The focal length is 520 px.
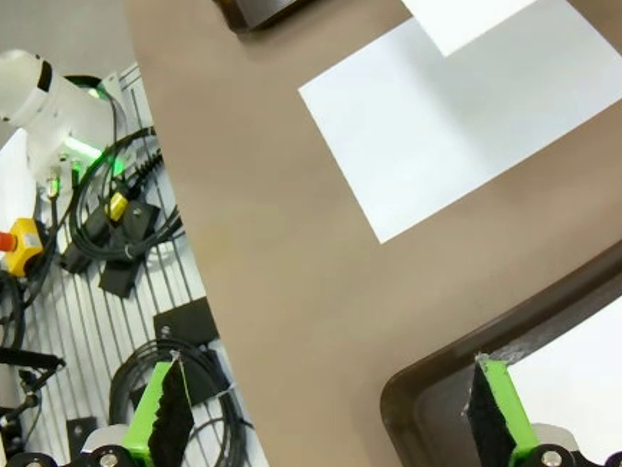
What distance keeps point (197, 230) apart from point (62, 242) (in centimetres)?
42.4

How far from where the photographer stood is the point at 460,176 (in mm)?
455

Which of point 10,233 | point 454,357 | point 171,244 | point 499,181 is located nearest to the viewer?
point 454,357

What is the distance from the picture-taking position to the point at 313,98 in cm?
54.7

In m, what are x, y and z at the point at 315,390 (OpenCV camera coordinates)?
(0.003, 0.140, 0.449)

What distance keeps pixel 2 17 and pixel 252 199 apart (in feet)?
11.792

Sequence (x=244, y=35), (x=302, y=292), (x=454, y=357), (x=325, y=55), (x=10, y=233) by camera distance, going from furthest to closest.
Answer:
(x=10, y=233)
(x=244, y=35)
(x=325, y=55)
(x=302, y=292)
(x=454, y=357)

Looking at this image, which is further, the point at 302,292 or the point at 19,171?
the point at 19,171

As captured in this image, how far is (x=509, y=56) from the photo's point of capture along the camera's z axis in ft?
1.535

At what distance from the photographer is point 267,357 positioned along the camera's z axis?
18.76 inches

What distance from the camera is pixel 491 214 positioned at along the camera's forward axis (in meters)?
0.432

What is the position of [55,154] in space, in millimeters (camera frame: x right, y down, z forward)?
(-434, -130, 799)

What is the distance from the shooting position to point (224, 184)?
0.560 meters

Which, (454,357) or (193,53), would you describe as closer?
(454,357)

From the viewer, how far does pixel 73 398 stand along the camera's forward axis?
750 millimetres

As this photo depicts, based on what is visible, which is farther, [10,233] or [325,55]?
[10,233]

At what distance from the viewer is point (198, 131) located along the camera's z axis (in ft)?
1.976

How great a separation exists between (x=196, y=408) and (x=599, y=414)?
0.491 m

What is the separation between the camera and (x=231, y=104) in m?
0.593

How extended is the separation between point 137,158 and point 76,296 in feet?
0.830

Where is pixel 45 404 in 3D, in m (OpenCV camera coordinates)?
(-0.455, 0.294, 0.775)

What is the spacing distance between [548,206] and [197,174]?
37.5 cm
